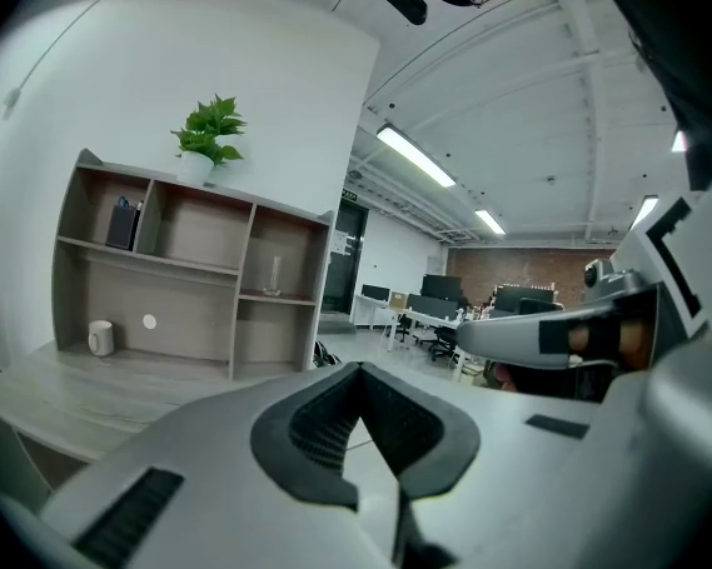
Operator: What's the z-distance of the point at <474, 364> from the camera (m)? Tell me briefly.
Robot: The distance between the lens and the point at <474, 364> is 2.01 m.
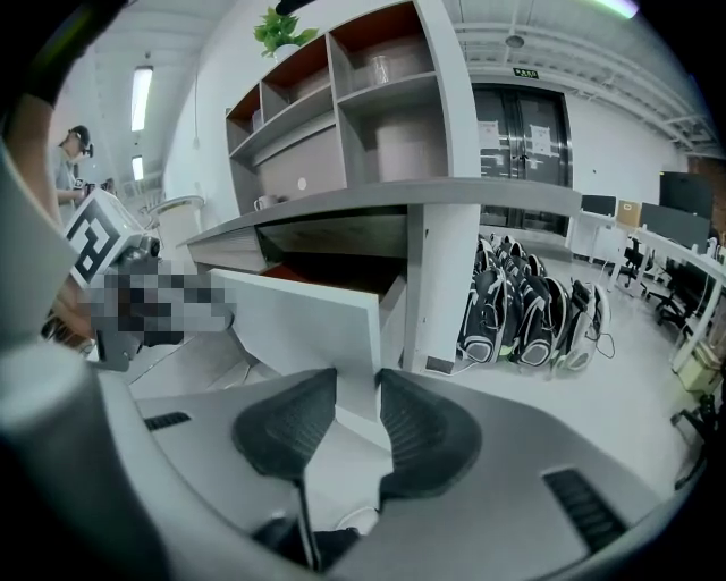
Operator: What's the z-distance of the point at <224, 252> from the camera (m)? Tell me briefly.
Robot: The distance between the lens and the point at <224, 252> is 0.30 m.
